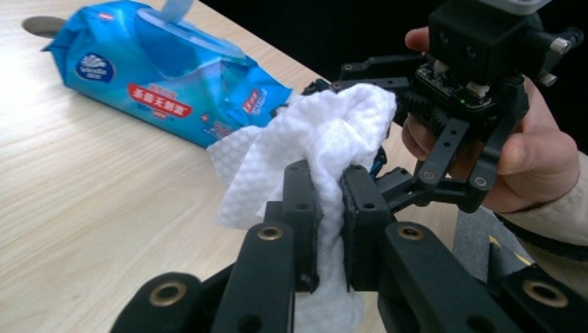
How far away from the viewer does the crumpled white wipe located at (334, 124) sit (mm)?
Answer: around 104 mm
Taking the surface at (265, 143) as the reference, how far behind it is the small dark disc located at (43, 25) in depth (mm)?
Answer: around 233 mm
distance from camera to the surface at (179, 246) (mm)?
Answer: around 226 mm
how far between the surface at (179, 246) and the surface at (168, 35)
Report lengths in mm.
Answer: around 176 mm
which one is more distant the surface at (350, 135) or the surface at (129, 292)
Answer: the surface at (129, 292)
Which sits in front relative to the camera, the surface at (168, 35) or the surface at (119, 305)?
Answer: the surface at (119, 305)
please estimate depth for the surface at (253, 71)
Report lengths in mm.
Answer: around 335 mm
